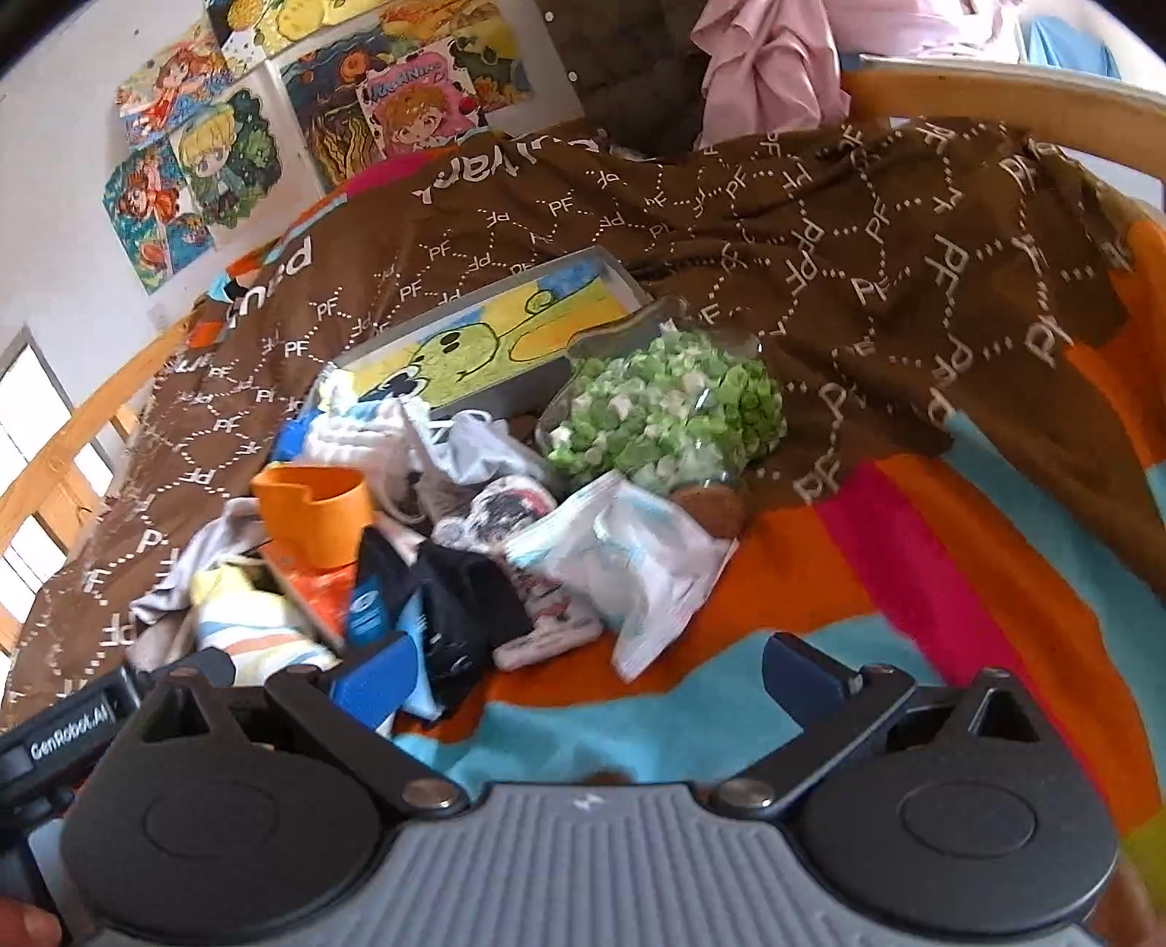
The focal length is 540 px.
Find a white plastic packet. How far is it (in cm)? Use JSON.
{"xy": [635, 562], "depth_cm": 22.0}
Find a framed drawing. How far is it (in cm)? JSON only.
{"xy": [503, 343], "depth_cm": 51.8}
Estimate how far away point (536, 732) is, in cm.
19.9
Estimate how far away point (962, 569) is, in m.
0.183
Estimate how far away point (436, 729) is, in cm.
23.1
